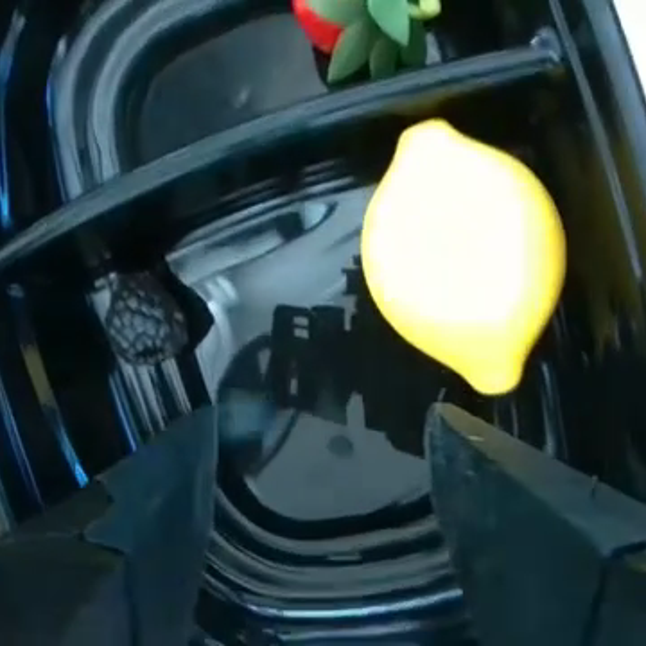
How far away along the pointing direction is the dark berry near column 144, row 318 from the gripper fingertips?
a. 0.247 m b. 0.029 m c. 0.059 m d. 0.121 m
c.
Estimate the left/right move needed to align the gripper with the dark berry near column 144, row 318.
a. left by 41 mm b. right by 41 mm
a.
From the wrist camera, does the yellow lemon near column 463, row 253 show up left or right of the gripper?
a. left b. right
b.
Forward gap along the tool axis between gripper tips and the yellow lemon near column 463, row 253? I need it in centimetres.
1.9 cm
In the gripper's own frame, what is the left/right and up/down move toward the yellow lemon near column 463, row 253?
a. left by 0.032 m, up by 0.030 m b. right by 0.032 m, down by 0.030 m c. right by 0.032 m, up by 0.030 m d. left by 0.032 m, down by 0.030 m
c.
